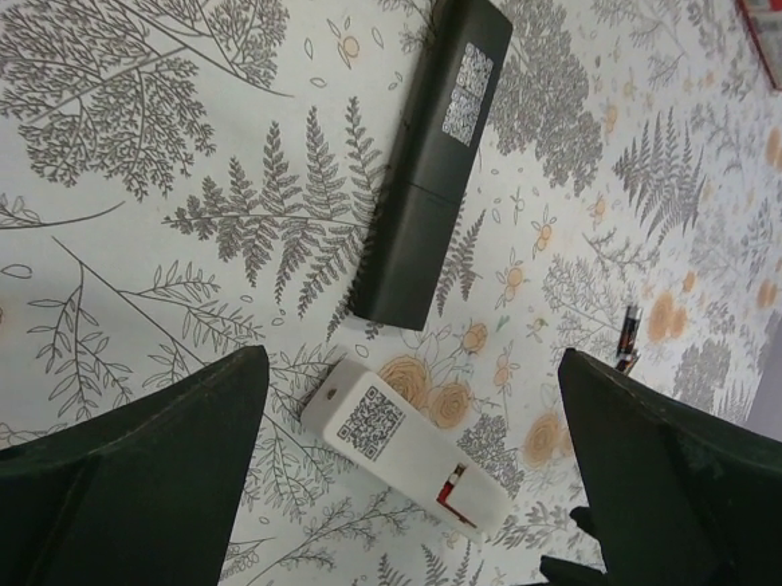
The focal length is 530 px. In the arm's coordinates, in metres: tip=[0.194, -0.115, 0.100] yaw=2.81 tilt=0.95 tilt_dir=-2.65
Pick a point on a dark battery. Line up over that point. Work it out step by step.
Dark battery: pixel (627, 335)
Where the gripper would land: (271, 306)
Gap right in the picture ≈ 0.288 m
Gap up in the picture ≈ -0.072 m
Picture right, in the arm's axes = (cos(yaw), sin(yaw)) = (cos(2.81), sin(2.81)) = (-0.946, 0.326)
Picture up, in the arm's axes = (-sin(yaw), cos(yaw)) = (-0.326, -0.946)
Move = gap right × picture right + gap up × picture up = 0.288 × (-0.946, 0.326) + (-0.072) × (-0.326, -0.946) = (-0.249, 0.162) m
Goal = tip + move = (0.194, -0.115) + (-0.249, 0.162) = (-0.055, 0.047) m
Length of the move = √((-0.249)² + 0.162²) = 0.297 m
Lined up already (within 0.02 m)? 0.297 ≥ 0.02, so no
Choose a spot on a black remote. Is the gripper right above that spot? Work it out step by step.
Black remote: pixel (431, 160)
Where the gripper would land: (271, 306)
Gap right in the picture ≈ 0.070 m
Gap up in the picture ≈ 0.057 m
Picture right, in the arm's axes = (cos(yaw), sin(yaw)) = (cos(2.81), sin(2.81)) = (-0.946, 0.326)
Picture up, in the arm's axes = (-sin(yaw), cos(yaw)) = (-0.326, -0.946)
Move = gap right × picture right + gap up × picture up = 0.070 × (-0.946, 0.326) + 0.057 × (-0.326, -0.946) = (-0.085, -0.031) m
Goal = tip + move = (0.194, -0.115) + (-0.085, -0.031) = (0.109, -0.146) m
Length of the move = √((-0.085)² + (-0.031)²) = 0.090 m
Lined up (within 0.02 m)? 0.090 ≥ 0.02, so no
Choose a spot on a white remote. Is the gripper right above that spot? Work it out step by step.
White remote: pixel (389, 440)
Where the gripper would land: (271, 306)
Gap right in the picture ≈ 0.042 m
Gap up in the picture ≈ -0.066 m
Picture right, in the arm's axes = (cos(yaw), sin(yaw)) = (cos(2.81), sin(2.81)) = (-0.946, 0.326)
Picture up, in the arm's axes = (-sin(yaw), cos(yaw)) = (-0.326, -0.946)
Move = gap right × picture right + gap up × picture up = 0.042 × (-0.946, 0.326) + (-0.066) × (-0.326, -0.946) = (-0.018, 0.076) m
Goal = tip + move = (0.194, -0.115) + (-0.018, 0.076) = (0.176, -0.039) m
Length of the move = √((-0.018)² + 0.076²) = 0.078 m
Lined up (within 0.02 m)? 0.078 ≥ 0.02, so no
